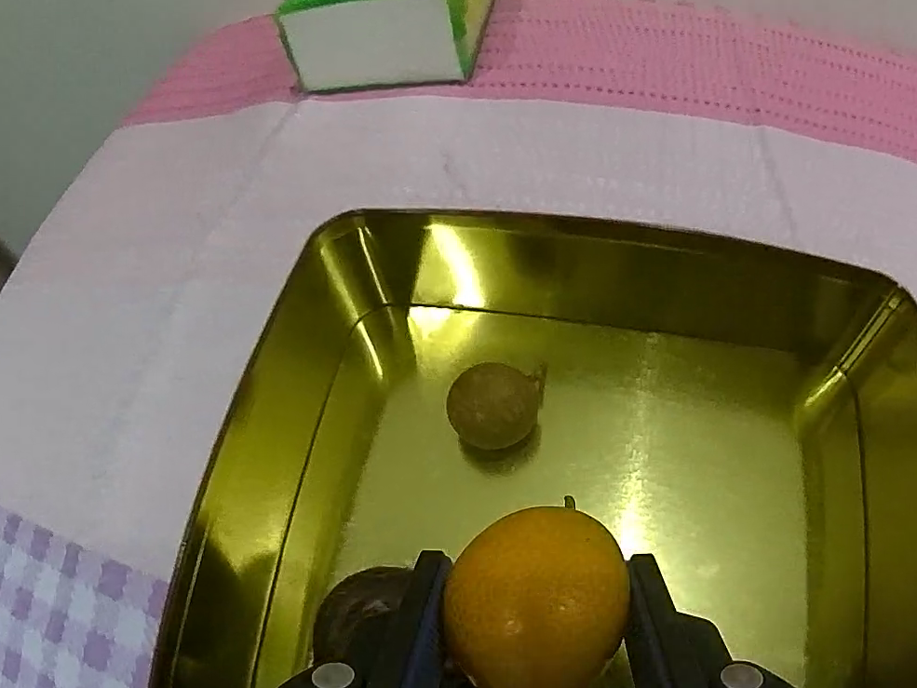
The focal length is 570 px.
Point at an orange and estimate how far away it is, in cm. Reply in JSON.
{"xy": [539, 588], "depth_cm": 9.4}
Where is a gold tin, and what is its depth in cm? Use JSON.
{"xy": [741, 404], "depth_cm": 17.0}
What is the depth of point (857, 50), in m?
0.27
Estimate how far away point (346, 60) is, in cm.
24.2
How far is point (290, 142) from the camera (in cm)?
24.1
